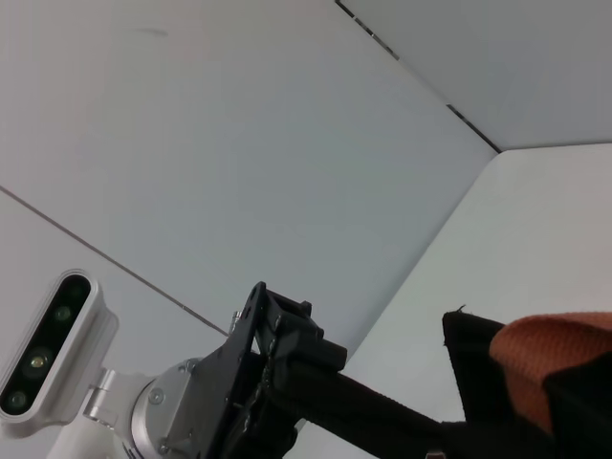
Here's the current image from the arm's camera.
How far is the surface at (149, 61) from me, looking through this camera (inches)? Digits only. 26.0
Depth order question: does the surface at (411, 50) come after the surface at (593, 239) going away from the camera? yep
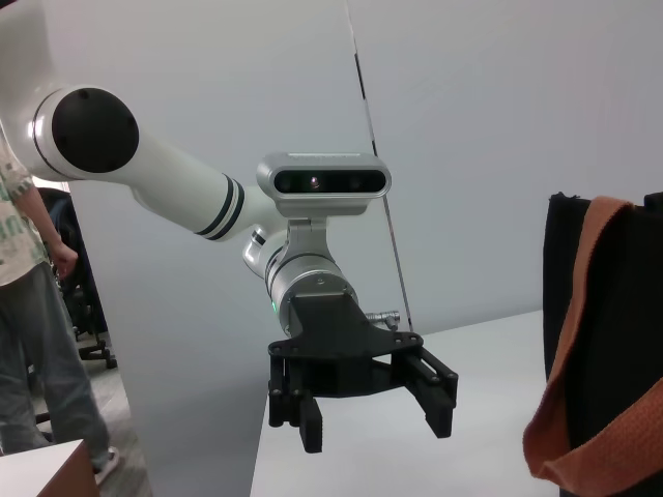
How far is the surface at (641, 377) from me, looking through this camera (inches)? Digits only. 9.8
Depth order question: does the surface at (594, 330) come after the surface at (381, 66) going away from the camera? nope
